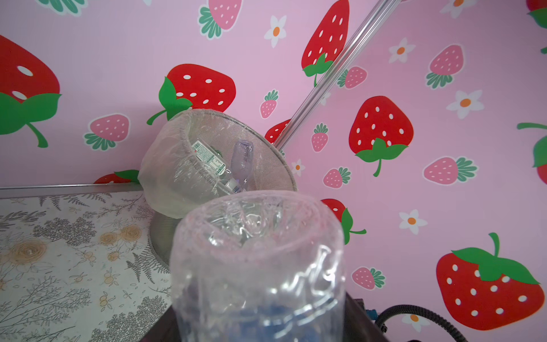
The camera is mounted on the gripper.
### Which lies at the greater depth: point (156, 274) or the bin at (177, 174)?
point (156, 274)

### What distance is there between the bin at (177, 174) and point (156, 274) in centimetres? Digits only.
26.3

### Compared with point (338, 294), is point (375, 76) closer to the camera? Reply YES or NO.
NO

